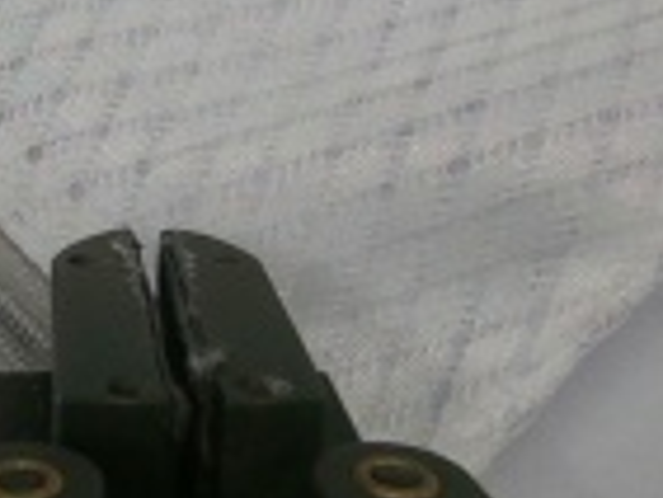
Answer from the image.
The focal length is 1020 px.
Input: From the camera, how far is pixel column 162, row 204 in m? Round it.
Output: 0.12 meters
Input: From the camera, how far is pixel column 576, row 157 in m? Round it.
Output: 0.12 meters
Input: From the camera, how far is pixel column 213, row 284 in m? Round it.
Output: 0.09 meters
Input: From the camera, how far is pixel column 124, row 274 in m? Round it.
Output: 0.09 meters
